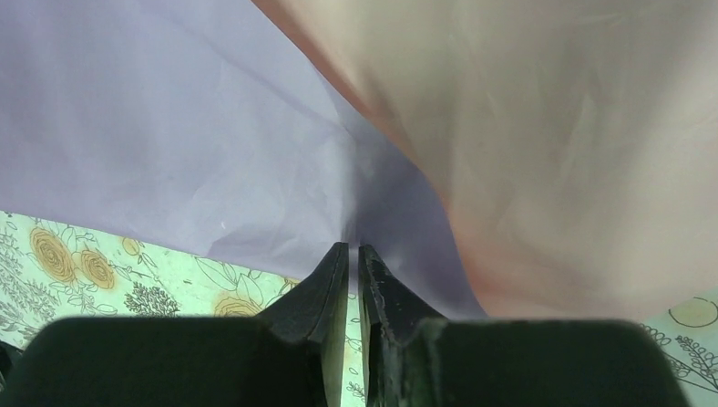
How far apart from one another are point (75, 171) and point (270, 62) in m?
0.136

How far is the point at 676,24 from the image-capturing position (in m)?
0.094

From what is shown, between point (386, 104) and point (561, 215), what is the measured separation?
64 mm

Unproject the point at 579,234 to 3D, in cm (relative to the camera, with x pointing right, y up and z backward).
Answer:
(6.8, -1.0, -12.1)

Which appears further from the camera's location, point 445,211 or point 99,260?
point 99,260

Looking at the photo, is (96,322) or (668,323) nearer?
(96,322)

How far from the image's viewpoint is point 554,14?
0.336 ft

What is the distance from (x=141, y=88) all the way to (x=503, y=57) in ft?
0.464

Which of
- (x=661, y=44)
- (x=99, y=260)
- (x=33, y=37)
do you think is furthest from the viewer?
(x=99, y=260)

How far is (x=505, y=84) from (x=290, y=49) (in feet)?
0.231

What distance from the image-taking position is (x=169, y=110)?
0.162m

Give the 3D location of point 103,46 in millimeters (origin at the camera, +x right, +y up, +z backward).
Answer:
(-106, 65, -161)

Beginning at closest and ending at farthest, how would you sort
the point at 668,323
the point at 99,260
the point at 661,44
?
1. the point at 661,44
2. the point at 668,323
3. the point at 99,260

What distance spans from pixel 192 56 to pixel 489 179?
117 millimetres

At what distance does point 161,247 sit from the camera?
199 millimetres

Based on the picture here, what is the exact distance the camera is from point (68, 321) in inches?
1.32

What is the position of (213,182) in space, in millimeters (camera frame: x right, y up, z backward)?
(-62, 9, -168)

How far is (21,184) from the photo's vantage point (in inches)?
8.84

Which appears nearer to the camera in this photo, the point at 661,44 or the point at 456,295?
the point at 661,44

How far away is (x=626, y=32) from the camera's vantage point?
98 millimetres

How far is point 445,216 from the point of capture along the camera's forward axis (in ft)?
0.445

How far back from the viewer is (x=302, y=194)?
15.2cm

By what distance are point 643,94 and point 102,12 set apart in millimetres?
189
